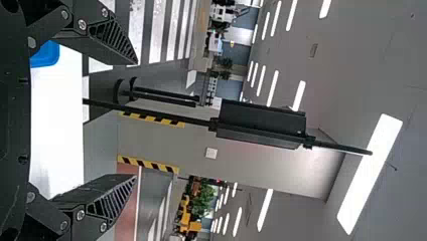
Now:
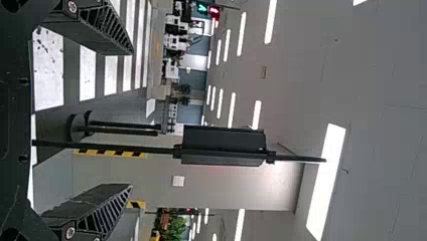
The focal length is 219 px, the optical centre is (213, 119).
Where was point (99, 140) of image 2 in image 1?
[141, 105]
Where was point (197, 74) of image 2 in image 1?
[241, 49]
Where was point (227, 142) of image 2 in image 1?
[264, 121]
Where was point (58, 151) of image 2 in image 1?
[106, 111]
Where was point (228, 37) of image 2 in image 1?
[278, 9]
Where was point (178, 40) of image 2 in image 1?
[225, 11]
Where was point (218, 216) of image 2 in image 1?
[245, 191]
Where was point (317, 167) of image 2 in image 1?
[360, 159]
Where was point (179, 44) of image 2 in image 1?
[225, 16]
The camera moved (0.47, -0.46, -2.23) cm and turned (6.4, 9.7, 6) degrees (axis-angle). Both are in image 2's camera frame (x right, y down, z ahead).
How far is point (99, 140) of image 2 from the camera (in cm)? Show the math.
In image 1: (141, 105)
Lens distortion: small
Without the rotation = (141, 105) rotated by (-6.4, -9.7, -6) degrees = (97, 140)
Shift in x = 97 - 99 = -2 px, too small to triangulate
Depth by eye ≈ 244.2 cm
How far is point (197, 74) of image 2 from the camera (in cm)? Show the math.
In image 1: (241, 49)
Lens distortion: small
Without the rotation = (241, 49) rotated by (-6.4, -9.7, -6) degrees = (198, 75)
Shift in x = 198 - 197 = 1 px, too small to triangulate
Depth by eye ≈ 1006.7 cm
